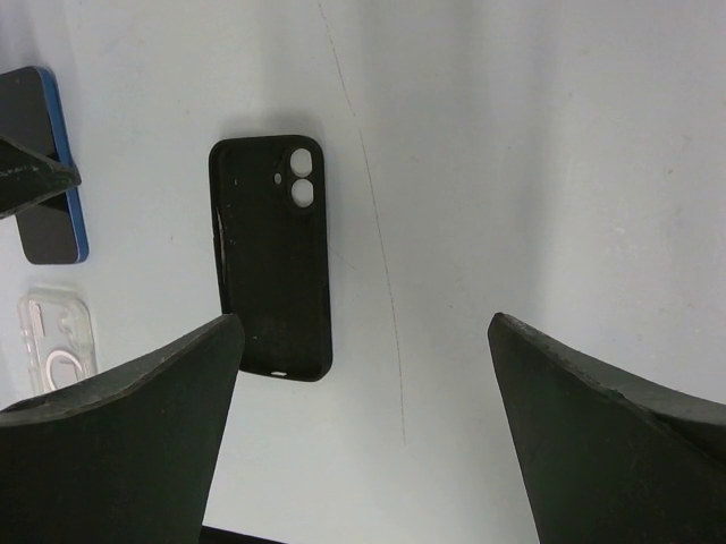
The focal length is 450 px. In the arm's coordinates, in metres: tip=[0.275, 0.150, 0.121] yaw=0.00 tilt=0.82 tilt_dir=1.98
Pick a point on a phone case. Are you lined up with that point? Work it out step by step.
Phone case: pixel (270, 232)
Spot straight below the gripper: (442, 278)
Offset right in the picture ≈ -0.108 m
Offset up in the picture ≈ 0.023 m
Picture right, in the arm's axes = (cos(yaw), sin(yaw)) = (cos(0.00), sin(0.00)) = (1.000, 0.000)
Picture up, in the arm's axes = (-sin(yaw), cos(yaw)) = (0.000, 1.000)
Move = offset right × picture right + offset up × picture up = -0.108 × (1.000, 0.000) + 0.023 × (0.000, 1.000) = (-0.108, 0.023) m
New position = tip + move = (0.275, 0.150) + (-0.108, 0.023) = (0.167, 0.173) m
Length of the move = √((-0.108)² + 0.023²) = 0.110 m
Lined up (within 0.02 m)? 0.110 ≥ 0.02, so no
